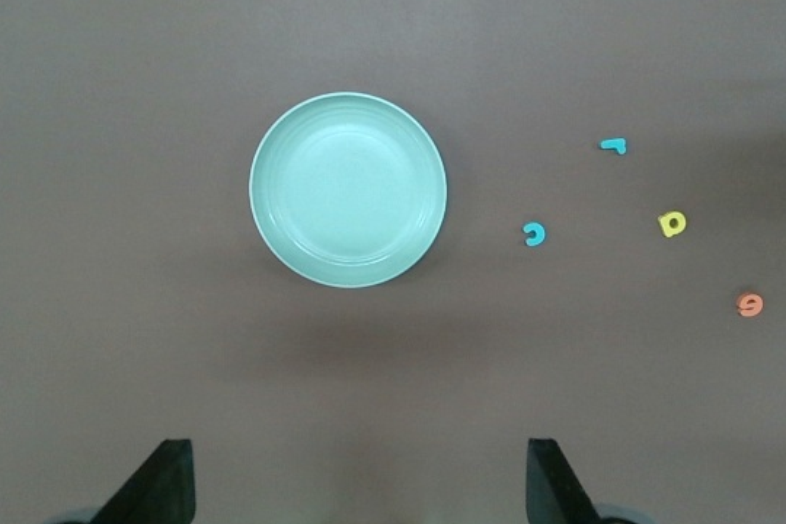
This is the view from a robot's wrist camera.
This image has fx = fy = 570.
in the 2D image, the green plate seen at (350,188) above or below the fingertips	Above.
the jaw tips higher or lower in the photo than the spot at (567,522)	Higher.
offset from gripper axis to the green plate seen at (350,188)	4.0 cm left and 7.6 cm up.
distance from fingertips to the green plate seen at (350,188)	43.7 cm.
